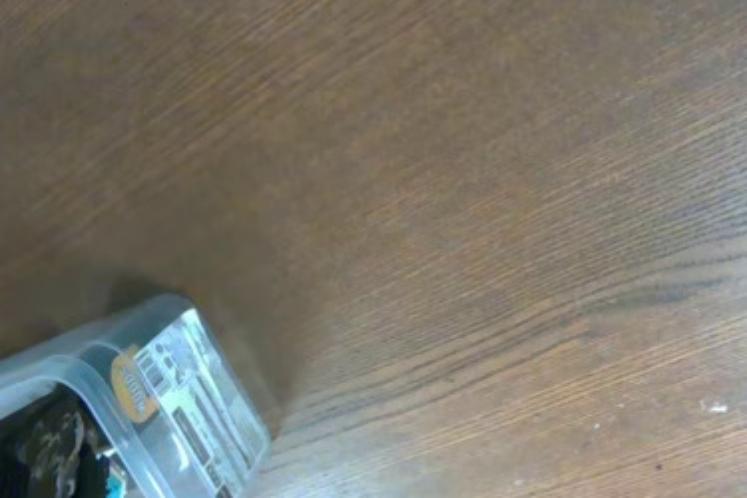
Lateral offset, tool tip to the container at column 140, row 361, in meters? Left by 0.115 m.
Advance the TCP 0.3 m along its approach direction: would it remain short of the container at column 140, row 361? No.
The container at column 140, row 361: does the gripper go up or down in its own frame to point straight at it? Down.
